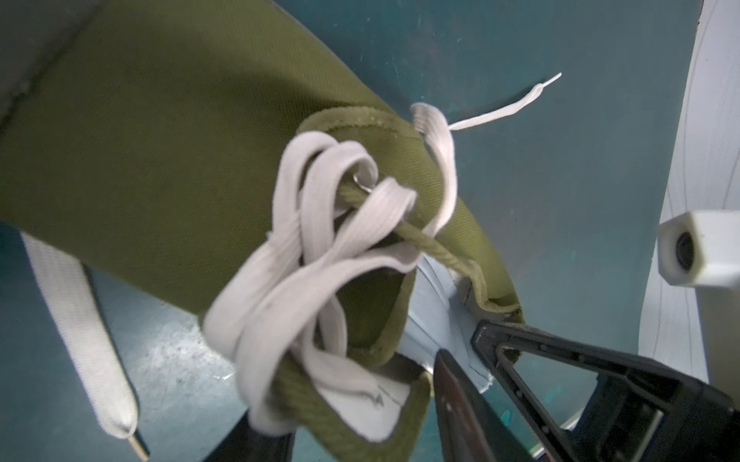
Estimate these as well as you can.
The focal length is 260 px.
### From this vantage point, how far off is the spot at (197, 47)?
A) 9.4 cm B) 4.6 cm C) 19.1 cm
A) 9.4 cm

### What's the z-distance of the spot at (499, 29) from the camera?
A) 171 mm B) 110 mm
A) 171 mm

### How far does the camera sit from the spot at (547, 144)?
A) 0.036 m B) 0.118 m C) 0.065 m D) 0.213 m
D) 0.213 m

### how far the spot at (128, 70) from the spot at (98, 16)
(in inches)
0.8 in

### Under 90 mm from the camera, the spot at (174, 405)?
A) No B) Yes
A) No

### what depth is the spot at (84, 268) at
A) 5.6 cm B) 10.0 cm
B) 10.0 cm

